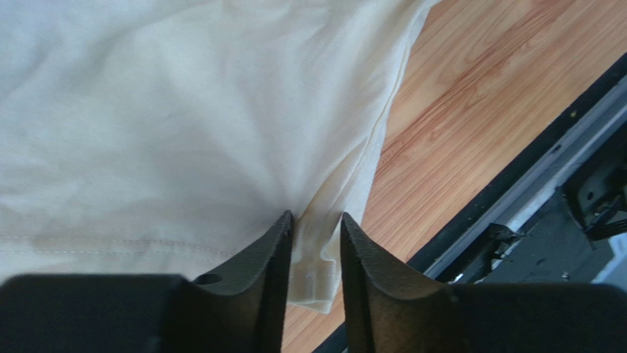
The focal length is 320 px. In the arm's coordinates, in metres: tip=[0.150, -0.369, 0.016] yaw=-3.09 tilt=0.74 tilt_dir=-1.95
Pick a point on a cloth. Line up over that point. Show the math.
Cloth: pixel (194, 109)
Spot straight below the gripper: (311, 215)
Offset right in the picture: about -0.050 m
Offset up in the picture: about 0.050 m
Picture right, in the arm's axes = (cos(yaw), sin(yaw)) = (cos(-3.09), sin(-3.09)) = (-0.999, -0.052)
Picture up, in the arm's axes = (-sin(yaw), cos(yaw)) = (0.052, -0.999)
Move = offset right * picture right + offset up * picture up = -0.050 * (-0.999, -0.052) + 0.050 * (0.052, -0.999) = (0.053, -0.047) m
New position = tip + move = (0.150, -0.369) + (0.053, -0.047) = (0.203, -0.416) m
Distance to move = sqrt(0.053^2 + (-0.047)^2) = 0.071 m
Lined up before the move (within 0.02 m)? 0.071 >= 0.02, so no
